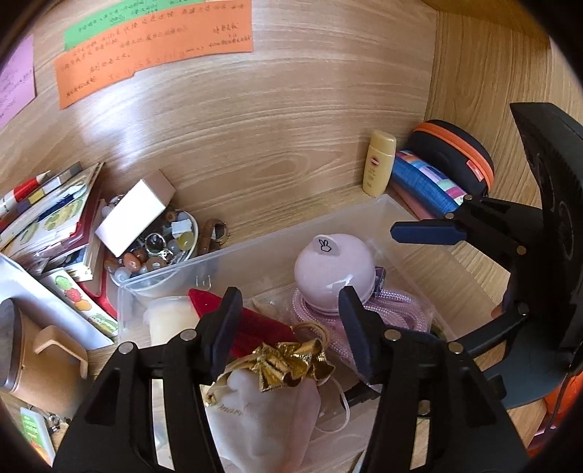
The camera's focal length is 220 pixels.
Is the white pouch at (262, 408) less than 20 cm from the camera?
Options: No | Yes
Answer:
Yes
What's the distance to the gold bow at (292, 362) from the camera position?
Options: 6.8 cm | 15.3 cm | 10.2 cm
Answer:
10.2 cm
How much distance separates the camera from the spot at (289, 101)?
Options: 10.6 cm | 49.1 cm | 22.8 cm | 4.9 cm
Answer:
22.8 cm
which of the spot at (329, 113) and the spot at (457, 227) does the camera see from farther away
Options: the spot at (457, 227) | the spot at (329, 113)
Answer:
the spot at (329, 113)
